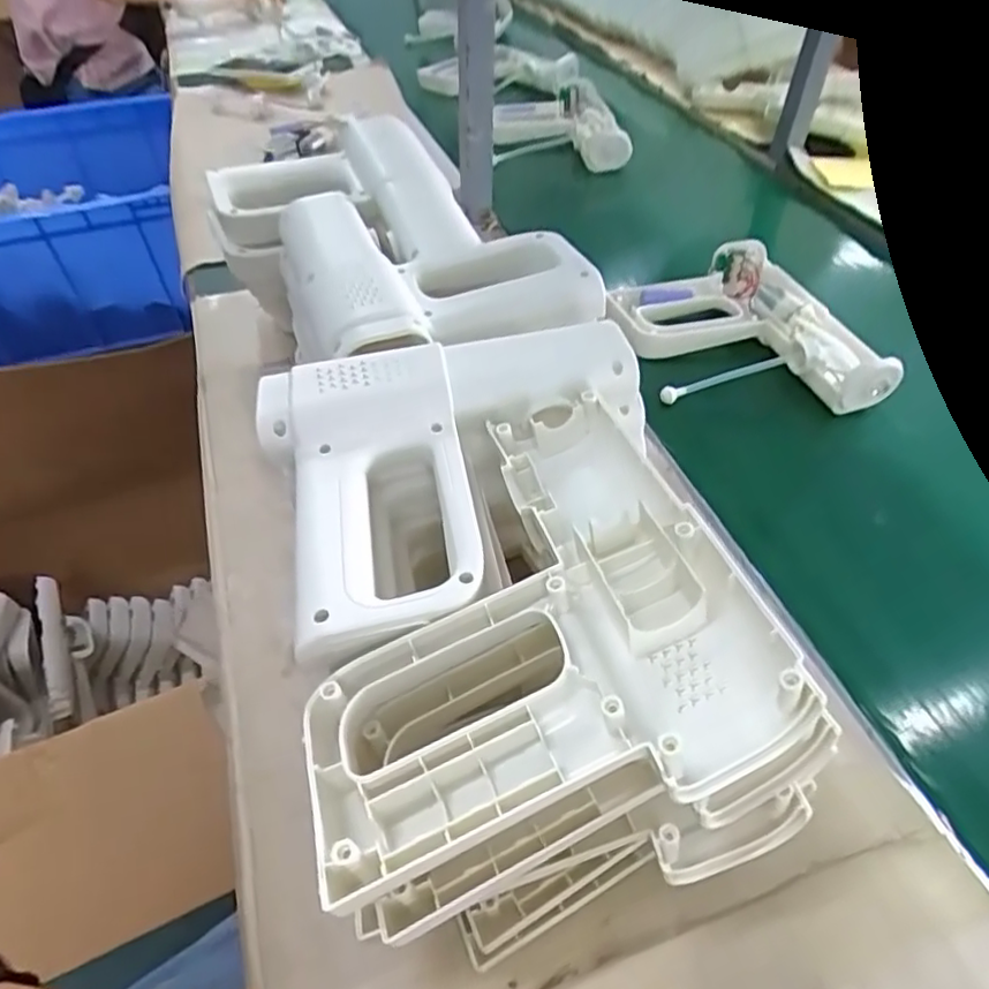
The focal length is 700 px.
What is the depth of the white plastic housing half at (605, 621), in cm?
31.0
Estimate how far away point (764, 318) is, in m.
0.60
